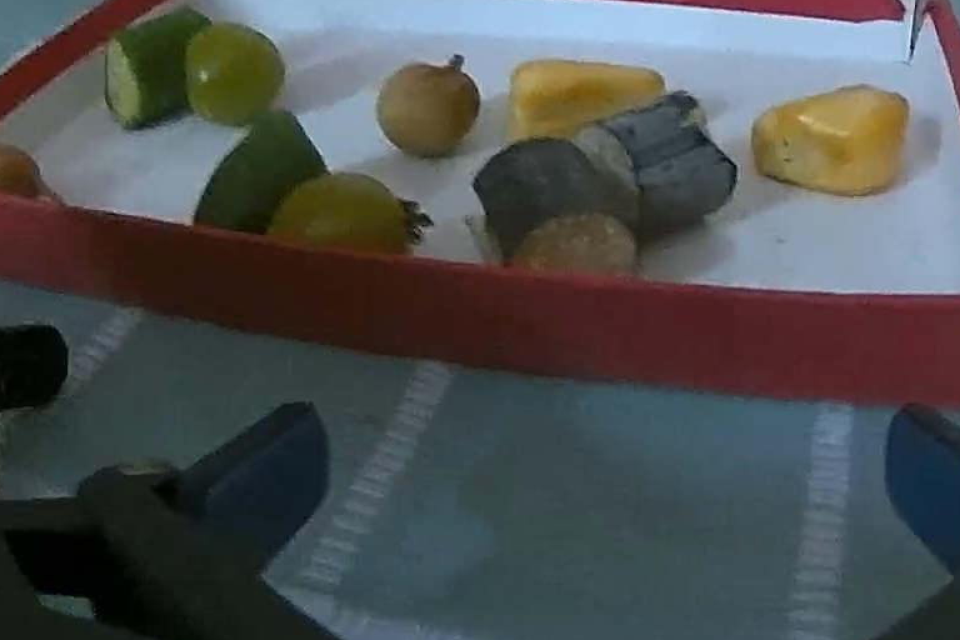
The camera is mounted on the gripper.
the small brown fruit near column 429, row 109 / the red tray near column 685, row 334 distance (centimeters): 12.1
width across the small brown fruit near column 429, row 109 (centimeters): 3.2
